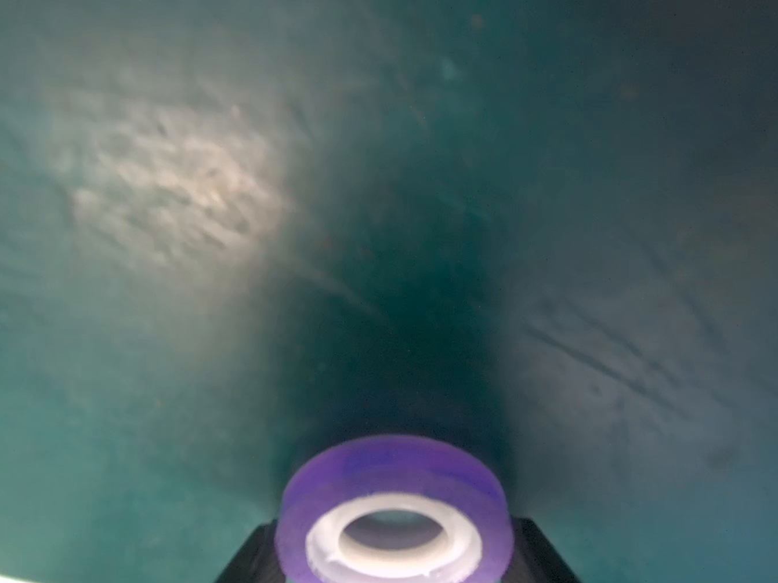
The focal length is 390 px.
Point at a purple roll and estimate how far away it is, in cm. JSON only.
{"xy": [393, 532], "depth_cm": 9.3}
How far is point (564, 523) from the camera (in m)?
0.100
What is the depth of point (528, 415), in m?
0.080
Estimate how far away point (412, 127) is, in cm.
5.3
